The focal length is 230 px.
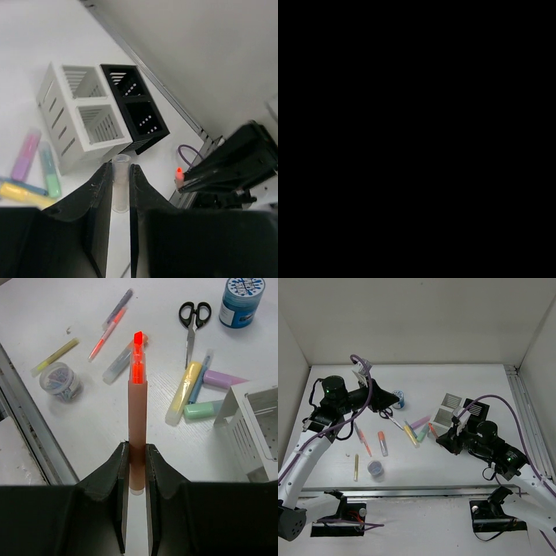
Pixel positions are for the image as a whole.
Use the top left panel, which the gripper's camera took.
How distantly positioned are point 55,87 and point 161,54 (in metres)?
0.519

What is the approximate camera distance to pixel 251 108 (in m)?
0.781

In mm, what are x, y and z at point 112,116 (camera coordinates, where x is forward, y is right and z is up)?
(457, -55, 45)

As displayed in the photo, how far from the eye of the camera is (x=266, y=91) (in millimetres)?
729

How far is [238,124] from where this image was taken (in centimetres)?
83.3

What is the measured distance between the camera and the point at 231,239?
32 mm

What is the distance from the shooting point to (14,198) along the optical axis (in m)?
0.388

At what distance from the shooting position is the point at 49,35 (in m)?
0.632

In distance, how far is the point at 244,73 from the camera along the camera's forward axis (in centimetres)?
73.2

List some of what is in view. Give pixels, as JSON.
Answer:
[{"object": "clear cap", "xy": [120, 188]}]

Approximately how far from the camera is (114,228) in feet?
1.571

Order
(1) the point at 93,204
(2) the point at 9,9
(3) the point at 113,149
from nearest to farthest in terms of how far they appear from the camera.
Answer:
(1) the point at 93,204 < (3) the point at 113,149 < (2) the point at 9,9

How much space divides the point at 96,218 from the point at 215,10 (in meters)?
0.761

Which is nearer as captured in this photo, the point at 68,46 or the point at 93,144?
the point at 93,144

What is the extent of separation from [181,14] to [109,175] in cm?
74.8

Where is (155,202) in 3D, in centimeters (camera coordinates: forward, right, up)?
(8.3, 0.6, -2.3)

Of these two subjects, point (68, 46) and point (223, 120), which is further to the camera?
point (223, 120)

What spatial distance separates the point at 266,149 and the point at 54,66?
0.374 m
